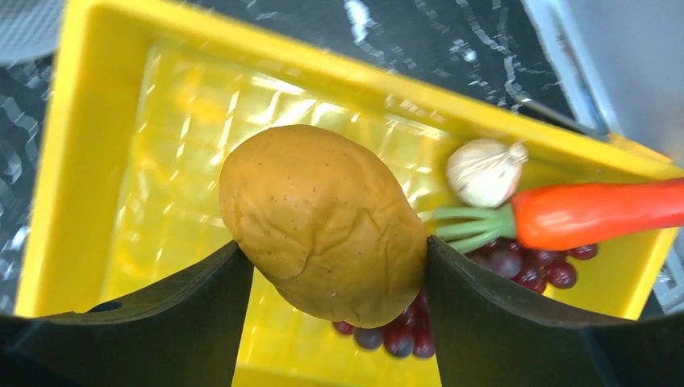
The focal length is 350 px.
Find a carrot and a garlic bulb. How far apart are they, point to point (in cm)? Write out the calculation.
Carrot: pixel (561, 217), depth ≈ 21.3 cm
Garlic bulb: pixel (485, 163), depth ≈ 22.4 cm
Difference across the image ≈ 5.5 cm
Depth difference = 22.4 - 21.3 = 1.1 cm
Total distance = sqrt(difference across the image^2 + depth difference^2) = sqrt(5.5^2 + 1.1^2) = 5.6 cm
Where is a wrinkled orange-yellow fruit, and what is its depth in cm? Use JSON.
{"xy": [321, 221], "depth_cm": 11.3}
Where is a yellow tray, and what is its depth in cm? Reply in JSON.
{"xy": [179, 80], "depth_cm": 23.5}
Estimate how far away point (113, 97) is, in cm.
20.4
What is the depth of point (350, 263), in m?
0.118
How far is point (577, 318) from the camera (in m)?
0.060
